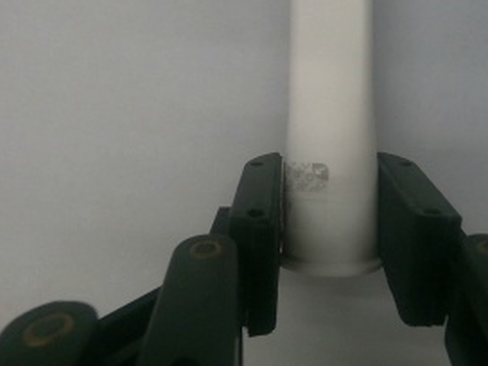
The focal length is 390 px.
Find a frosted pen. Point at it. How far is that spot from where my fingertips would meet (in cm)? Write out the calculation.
Where the fingertips would meet: at (317, 184), depth ≈ 11.2 cm
Frosted pen: at (331, 160), depth ≈ 7.6 cm
Ahead = object depth − fingertip depth = 7.6 − 11.2 = -3.6 cm
Right of the fingertips ≈ 0.0 cm
Down from the fingertips ≈ -0.7 cm
Distance = √(ahead² + right² + down²) = √((-3.6)² + 0.0² + (-0.7)²) = 3.7 cm
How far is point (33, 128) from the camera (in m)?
0.125
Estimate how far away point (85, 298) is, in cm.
12.4
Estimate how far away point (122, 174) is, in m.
0.121
